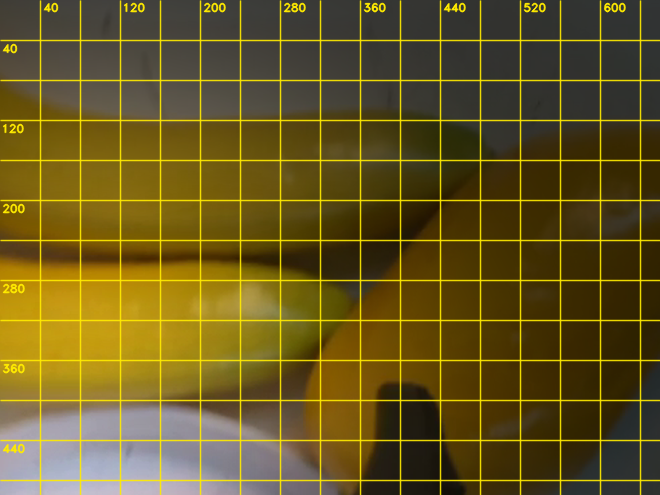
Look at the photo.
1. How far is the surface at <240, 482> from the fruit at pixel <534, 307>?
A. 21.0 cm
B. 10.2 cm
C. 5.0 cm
B
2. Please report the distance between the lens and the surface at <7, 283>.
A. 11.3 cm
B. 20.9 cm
B
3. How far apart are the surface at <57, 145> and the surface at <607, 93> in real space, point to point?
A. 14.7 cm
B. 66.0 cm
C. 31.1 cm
A
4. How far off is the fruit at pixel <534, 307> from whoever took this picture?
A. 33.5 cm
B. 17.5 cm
B
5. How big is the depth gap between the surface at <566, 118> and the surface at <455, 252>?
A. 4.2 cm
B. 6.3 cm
A
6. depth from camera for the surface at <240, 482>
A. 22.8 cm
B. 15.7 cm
A
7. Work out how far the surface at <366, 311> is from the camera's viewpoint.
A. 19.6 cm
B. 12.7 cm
A
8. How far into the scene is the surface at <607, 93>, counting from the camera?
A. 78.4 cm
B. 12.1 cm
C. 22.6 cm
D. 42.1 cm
C
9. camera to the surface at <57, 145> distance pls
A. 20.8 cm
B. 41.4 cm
A
